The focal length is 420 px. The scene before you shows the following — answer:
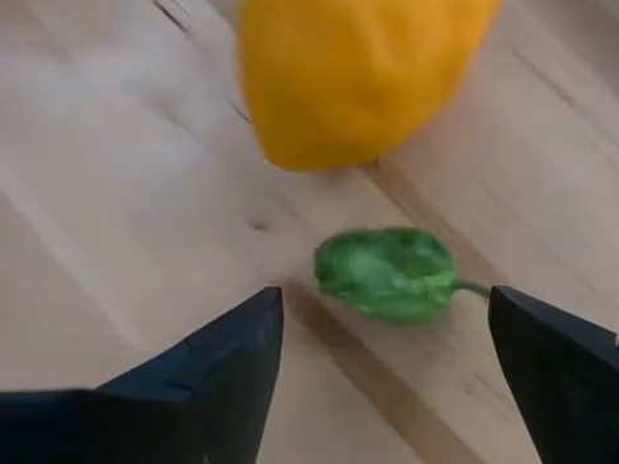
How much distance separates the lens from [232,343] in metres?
0.074

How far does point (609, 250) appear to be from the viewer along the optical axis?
0.113 metres

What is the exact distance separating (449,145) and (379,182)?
0.078 ft

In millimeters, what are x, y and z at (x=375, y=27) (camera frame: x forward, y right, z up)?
(78, 13, 39)

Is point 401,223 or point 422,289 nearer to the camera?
point 422,289

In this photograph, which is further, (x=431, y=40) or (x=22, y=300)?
(x=22, y=300)

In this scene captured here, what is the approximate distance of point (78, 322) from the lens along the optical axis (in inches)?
5.36

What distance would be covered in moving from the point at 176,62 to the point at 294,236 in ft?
0.223

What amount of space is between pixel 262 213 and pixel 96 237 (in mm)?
53

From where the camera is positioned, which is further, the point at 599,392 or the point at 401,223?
the point at 401,223

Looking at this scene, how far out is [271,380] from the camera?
9.4 cm

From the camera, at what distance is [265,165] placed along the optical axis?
13.1 cm

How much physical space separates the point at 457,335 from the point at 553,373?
1.77 inches

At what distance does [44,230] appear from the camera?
0.460 ft

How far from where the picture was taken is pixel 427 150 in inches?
4.88

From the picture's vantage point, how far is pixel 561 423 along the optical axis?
7.2 cm

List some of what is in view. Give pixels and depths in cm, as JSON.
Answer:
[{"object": "orange-yellow fruit", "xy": [347, 71], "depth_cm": 8.2}]

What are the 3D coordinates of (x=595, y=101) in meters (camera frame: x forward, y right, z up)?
(0.117, 0.086, 0.039)
